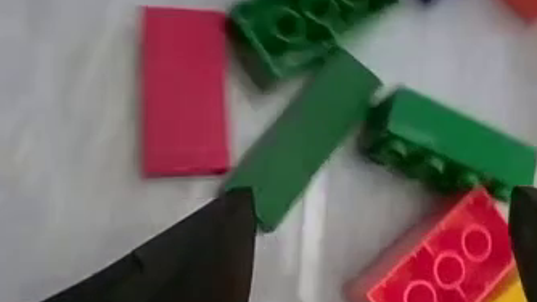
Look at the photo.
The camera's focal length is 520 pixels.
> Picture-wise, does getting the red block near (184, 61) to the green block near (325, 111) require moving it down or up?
down
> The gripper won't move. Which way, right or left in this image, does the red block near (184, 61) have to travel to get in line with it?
right
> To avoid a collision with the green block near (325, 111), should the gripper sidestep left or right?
right
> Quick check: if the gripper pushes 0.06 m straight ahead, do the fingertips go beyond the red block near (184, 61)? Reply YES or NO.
NO
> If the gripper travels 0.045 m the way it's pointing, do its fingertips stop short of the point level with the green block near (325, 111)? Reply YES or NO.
YES
